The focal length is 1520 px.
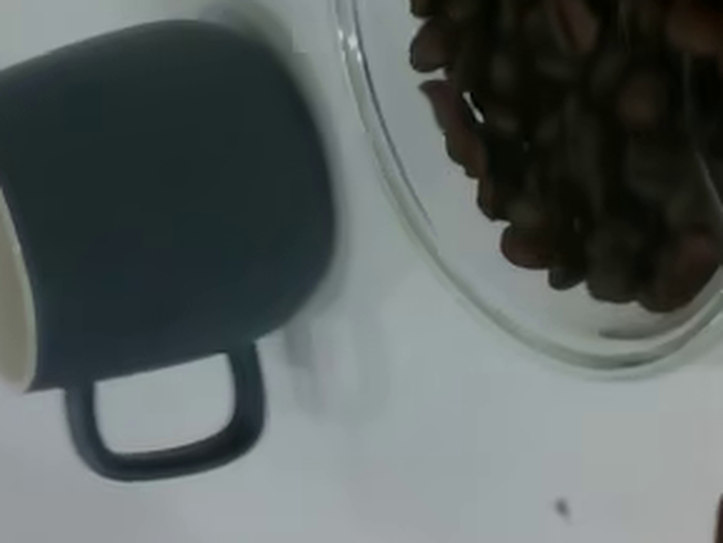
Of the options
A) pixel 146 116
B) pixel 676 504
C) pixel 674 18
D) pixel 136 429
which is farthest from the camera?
pixel 136 429

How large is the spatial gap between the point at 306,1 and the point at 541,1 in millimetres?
196

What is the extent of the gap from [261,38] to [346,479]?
0.430 feet

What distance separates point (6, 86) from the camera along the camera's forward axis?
37.4 centimetres

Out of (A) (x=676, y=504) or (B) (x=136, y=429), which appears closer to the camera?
(A) (x=676, y=504)

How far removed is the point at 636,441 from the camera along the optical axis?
32.4 cm

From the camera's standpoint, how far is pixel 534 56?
0.664 ft

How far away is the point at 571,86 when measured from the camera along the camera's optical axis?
7.84 inches

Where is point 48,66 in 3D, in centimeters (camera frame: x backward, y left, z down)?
(-38.3, 8.0, -5.2)

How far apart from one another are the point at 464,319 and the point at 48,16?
0.832 ft

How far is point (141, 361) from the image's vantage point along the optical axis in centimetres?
39.1

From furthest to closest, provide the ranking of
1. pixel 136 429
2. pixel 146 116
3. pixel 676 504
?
pixel 136 429 > pixel 146 116 > pixel 676 504

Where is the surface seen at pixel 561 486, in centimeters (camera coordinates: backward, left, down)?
(-35.3, -4.5, 4.9)

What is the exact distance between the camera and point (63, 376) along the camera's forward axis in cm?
37.9

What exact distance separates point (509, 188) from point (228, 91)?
18.7cm

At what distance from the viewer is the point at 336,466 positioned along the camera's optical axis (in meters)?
0.451

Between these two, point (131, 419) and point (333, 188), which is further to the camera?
point (131, 419)

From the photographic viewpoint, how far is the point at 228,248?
1.247ft

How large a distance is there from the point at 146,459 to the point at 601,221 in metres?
0.244

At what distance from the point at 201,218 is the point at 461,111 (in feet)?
0.559

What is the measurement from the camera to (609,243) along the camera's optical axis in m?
0.199

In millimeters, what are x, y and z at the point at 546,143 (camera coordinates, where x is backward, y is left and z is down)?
(-206, -25, -17)

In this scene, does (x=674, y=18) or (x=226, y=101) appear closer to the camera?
(x=674, y=18)
